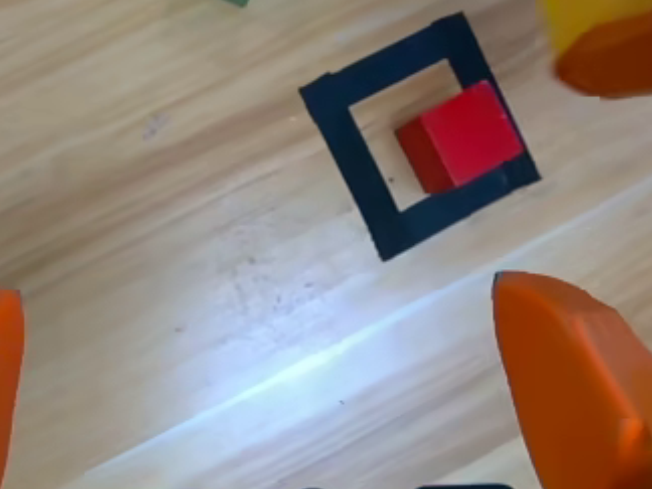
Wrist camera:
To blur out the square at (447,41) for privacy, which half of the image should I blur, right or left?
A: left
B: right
B
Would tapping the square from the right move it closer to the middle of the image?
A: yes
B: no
A
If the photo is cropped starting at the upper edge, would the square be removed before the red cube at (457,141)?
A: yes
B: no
A
